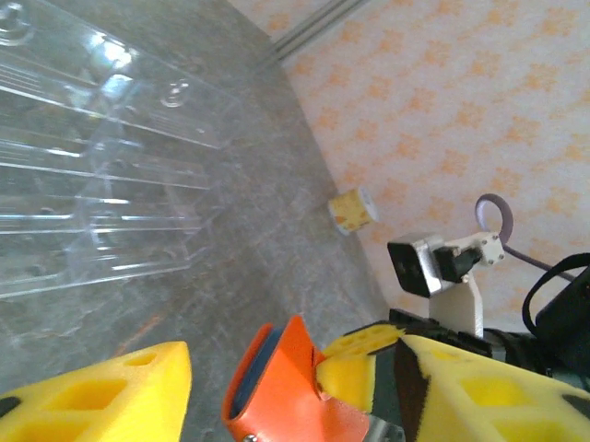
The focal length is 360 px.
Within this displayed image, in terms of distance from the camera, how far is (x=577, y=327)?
221mm

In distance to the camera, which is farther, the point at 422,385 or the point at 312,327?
the point at 312,327

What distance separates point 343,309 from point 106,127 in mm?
384

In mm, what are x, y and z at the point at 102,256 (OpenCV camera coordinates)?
(-123, 23, 237)

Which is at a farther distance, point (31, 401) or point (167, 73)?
point (167, 73)

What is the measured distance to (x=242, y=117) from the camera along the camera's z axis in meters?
0.510

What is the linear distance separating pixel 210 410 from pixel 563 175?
0.672 m

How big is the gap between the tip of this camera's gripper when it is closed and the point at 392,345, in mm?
156

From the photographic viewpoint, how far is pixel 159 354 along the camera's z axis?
81 millimetres

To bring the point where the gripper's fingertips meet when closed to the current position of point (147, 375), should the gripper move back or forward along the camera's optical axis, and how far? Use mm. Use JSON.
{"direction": "back", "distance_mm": 22}

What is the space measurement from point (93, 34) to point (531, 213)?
0.698 m

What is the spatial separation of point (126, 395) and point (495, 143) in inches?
29.27

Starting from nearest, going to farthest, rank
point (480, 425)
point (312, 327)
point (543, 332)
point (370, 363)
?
1. point (480, 425)
2. point (370, 363)
3. point (543, 332)
4. point (312, 327)

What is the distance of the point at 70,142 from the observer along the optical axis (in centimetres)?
25.3

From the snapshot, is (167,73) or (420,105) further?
(420,105)

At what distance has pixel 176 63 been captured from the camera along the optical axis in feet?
1.378

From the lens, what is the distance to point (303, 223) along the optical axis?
21.03 inches

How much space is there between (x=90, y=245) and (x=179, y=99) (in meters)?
0.217

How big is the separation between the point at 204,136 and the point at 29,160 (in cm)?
20.0

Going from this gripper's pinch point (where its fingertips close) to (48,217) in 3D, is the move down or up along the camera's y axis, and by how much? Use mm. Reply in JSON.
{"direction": "up", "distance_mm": 37}

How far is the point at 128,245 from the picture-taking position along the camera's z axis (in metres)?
0.258

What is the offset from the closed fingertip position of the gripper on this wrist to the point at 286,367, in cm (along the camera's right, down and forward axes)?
(-0.4, 4.7, 10.8)

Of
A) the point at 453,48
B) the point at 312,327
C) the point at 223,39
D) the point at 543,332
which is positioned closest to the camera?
the point at 543,332

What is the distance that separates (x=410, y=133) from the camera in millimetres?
730

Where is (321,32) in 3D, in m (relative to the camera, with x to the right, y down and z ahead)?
(0.068, -0.421, 0.802)

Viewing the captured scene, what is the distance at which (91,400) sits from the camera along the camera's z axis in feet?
0.239

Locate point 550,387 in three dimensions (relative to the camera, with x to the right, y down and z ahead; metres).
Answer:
(0.047, 0.030, 0.065)
